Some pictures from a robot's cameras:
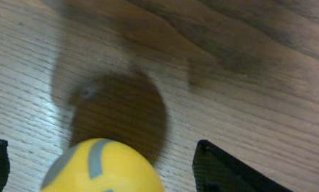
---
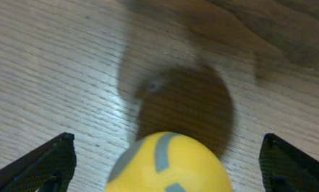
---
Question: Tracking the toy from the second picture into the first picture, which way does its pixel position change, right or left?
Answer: Left.

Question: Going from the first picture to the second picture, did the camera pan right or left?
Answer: Left.

